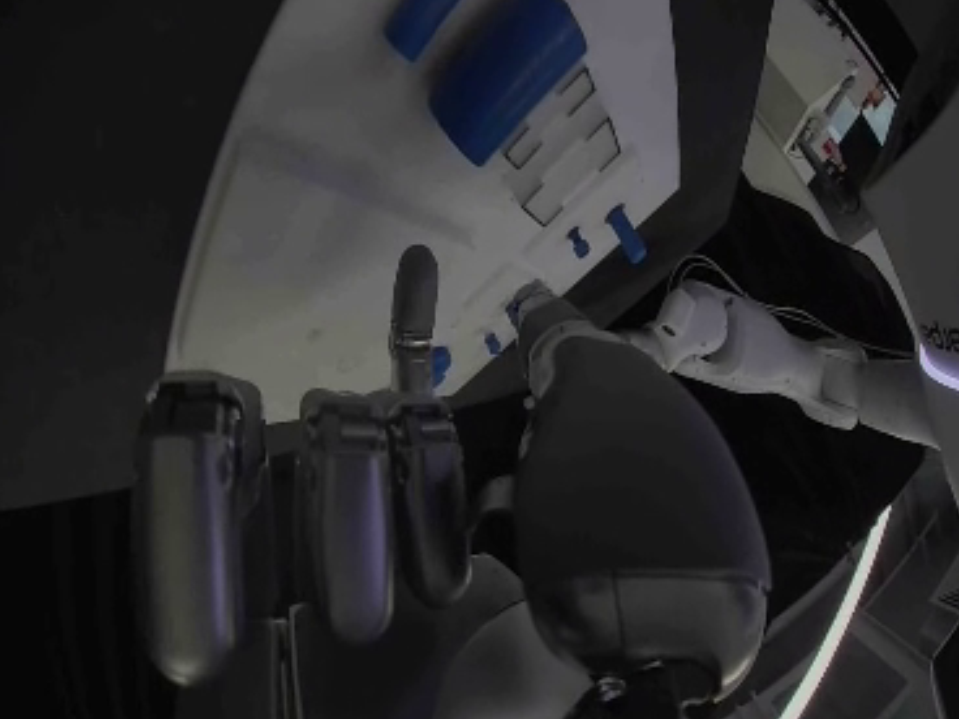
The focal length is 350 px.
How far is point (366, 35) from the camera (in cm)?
10.0
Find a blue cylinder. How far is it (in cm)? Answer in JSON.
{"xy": [483, 97], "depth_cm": 11.5}
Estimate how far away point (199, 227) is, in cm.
12.0
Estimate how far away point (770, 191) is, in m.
1.128
